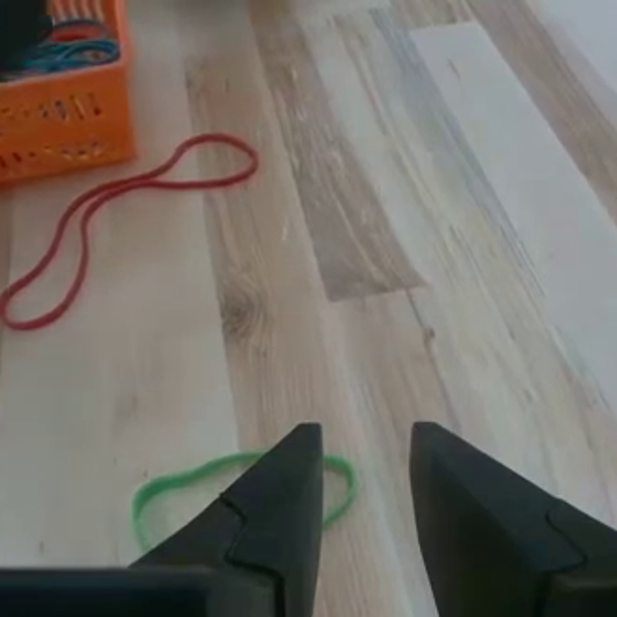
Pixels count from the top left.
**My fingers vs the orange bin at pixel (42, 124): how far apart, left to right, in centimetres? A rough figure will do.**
left by 13 cm

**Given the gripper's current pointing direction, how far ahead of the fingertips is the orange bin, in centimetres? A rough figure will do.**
around 19 cm

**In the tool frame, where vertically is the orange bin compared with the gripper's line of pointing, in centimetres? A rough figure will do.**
up by 5 cm

